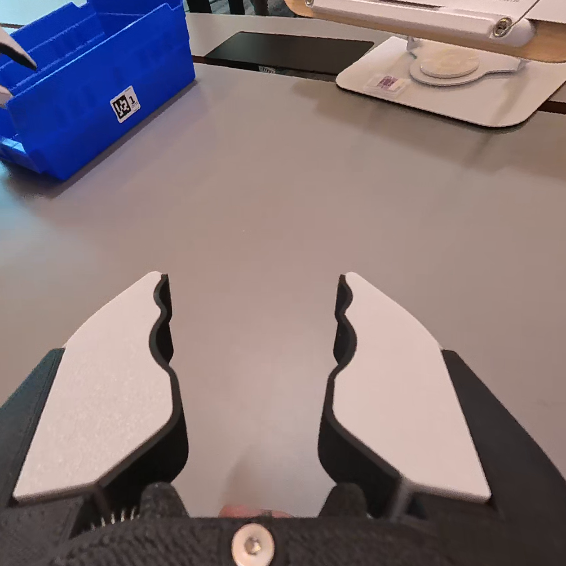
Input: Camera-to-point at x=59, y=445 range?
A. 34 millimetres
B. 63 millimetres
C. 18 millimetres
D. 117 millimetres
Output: B
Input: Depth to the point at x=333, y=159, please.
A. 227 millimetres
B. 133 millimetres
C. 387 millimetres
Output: C
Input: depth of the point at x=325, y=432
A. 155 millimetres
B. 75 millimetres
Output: B
